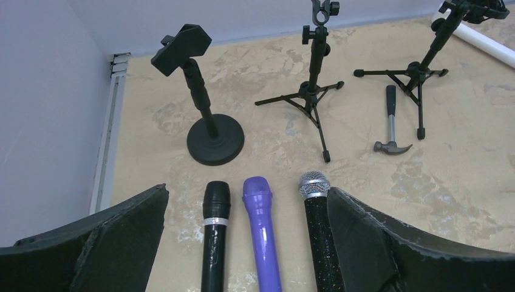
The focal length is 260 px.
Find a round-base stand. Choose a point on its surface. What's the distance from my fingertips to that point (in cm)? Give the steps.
Where the fingertips would meet: at (247, 191), depth: about 14.8 cm
Round-base stand: at (213, 151), depth: about 47.9 cm
Ahead = object depth - fingertip depth = 47.9 - 14.8 = 33.1 cm
Right of the fingertips: about -8.0 cm
Down from the fingertips: about -1.8 cm
Distance = sqrt(ahead^2 + right^2 + down^2) = sqrt(33.1^2 + (-8.0)^2 + (-1.8)^2) = 34.1 cm
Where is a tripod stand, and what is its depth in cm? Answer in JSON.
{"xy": [310, 89], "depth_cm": 46.0}
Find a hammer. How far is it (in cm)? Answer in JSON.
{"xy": [388, 148], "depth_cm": 46.8}
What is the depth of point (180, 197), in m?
0.454
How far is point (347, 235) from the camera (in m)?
0.114
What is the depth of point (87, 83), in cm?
55.8
